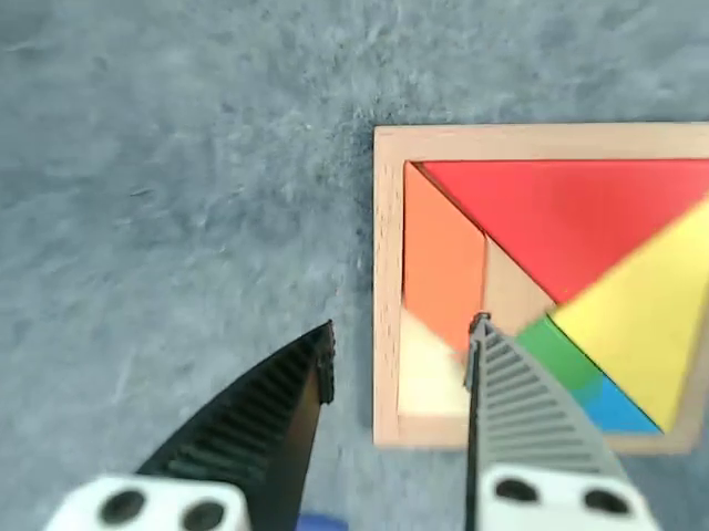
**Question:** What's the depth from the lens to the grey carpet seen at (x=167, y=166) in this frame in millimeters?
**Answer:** 162

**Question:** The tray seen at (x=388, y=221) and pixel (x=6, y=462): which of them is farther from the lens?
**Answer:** pixel (x=6, y=462)

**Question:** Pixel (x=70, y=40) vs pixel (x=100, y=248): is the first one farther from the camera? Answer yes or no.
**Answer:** no

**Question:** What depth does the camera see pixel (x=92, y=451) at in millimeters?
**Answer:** 211

